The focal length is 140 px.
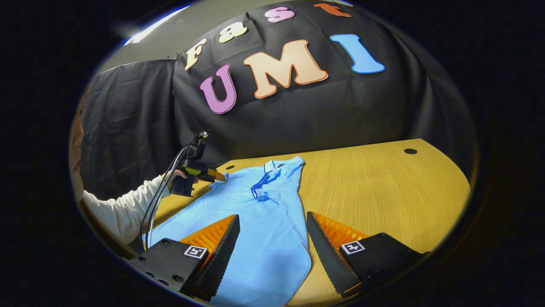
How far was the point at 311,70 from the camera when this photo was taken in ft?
1.52

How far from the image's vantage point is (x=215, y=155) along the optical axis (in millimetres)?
901

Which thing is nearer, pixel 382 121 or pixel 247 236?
pixel 247 236

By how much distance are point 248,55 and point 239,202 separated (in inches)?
30.74

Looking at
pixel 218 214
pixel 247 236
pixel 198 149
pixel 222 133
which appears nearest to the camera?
pixel 247 236

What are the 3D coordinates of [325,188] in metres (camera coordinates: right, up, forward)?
(0.134, -0.089, 0.320)

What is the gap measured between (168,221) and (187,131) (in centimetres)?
85.6

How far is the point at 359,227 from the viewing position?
0.559ft

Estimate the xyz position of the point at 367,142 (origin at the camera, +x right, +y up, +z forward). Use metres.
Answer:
(0.428, 0.077, 0.503)

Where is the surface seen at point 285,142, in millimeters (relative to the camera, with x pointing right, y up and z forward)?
(62, 82, 672)

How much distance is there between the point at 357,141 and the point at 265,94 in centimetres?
49.7

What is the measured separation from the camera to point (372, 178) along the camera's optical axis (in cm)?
28.7

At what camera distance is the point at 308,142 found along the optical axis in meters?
0.62

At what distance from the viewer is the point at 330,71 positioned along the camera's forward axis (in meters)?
0.43

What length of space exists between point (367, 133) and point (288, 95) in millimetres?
402

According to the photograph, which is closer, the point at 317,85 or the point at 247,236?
the point at 247,236

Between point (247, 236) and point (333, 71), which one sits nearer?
point (247, 236)

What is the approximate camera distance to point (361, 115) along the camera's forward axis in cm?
46.2

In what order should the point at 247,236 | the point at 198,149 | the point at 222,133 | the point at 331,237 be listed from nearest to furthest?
the point at 331,237 → the point at 247,236 → the point at 198,149 → the point at 222,133

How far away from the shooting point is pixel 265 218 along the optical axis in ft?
0.88

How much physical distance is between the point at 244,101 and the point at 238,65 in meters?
0.25

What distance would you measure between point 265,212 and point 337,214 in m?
0.16

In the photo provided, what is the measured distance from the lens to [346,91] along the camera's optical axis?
446 mm
